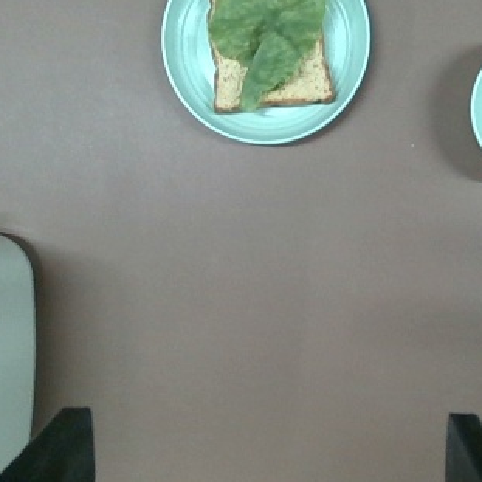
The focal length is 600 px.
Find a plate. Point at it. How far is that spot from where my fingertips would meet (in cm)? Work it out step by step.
Where the fingertips would meet: at (270, 446), depth ≈ 16.4 cm
Plate: at (275, 126), depth ≈ 58.9 cm
Ahead = object depth - fingertip depth = 58.9 - 16.4 = 42.5 cm
Right of the fingertips ≈ -2.2 cm
Down from the fingertips ≈ -15.3 cm
Straight-line distance = √(ahead² + right² + down²) = √(42.5² + (-2.2)² + (-15.3)²) = 45.2 cm
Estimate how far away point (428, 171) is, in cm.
59.6
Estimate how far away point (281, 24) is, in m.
0.561
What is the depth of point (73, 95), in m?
0.603
